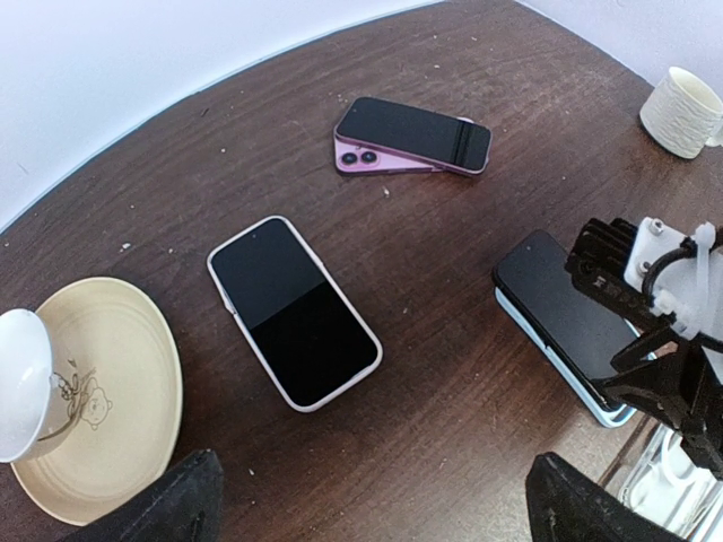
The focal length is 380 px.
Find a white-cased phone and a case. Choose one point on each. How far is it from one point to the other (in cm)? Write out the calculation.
White-cased phone: at (294, 311), depth ≈ 27.0 cm
Case: at (616, 412), depth ≈ 23.3 cm
Difference across the image ≈ 25.0 cm
Depth difference = 27.0 − 23.3 = 3.7 cm
Distance = √(difference across the image² + depth difference²) = √(25.0² + 3.7²) = 25.3 cm
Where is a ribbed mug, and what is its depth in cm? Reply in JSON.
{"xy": [684, 111], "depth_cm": 32.0}
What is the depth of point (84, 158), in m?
0.376
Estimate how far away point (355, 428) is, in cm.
24.4
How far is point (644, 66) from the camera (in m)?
0.475
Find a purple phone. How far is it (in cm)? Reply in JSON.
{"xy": [412, 138], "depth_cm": 34.2}
